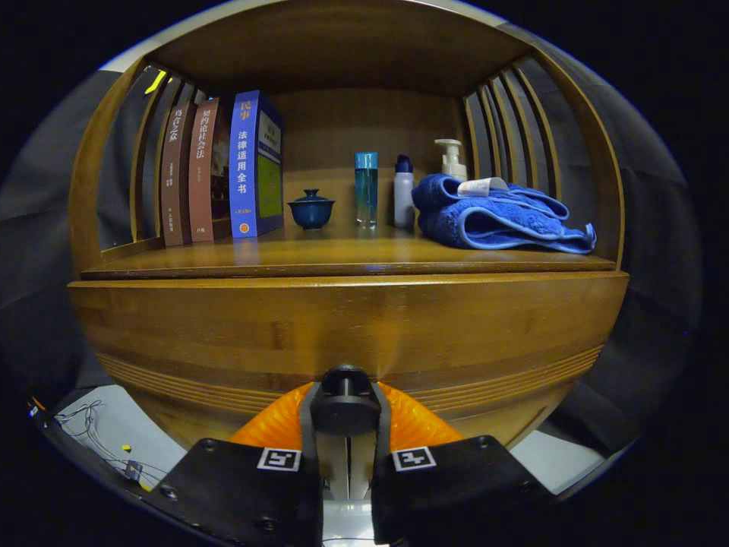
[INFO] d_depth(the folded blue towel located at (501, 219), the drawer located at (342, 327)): 52 millimetres
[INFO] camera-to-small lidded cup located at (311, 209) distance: 357 millimetres
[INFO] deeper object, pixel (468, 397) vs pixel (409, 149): Pixel (409, 149)
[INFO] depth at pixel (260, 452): 56 millimetres
